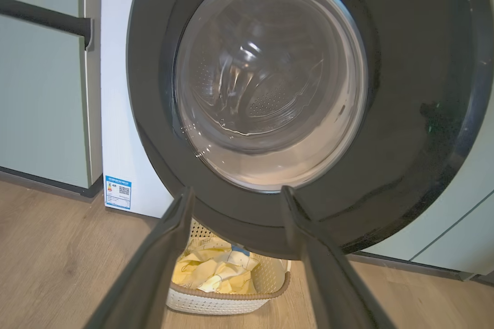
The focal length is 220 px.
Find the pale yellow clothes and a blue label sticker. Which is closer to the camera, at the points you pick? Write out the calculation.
Pale yellow clothes: at (216, 274), depth ≈ 43.3 cm
Blue label sticker: at (118, 192), depth ≈ 60.3 cm
Comparison: 43.3 < 60.3
Answer: pale yellow clothes
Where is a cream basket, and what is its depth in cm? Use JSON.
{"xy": [224, 301], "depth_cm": 44.0}
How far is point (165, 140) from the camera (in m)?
0.453
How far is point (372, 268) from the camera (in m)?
0.798
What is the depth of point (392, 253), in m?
0.741
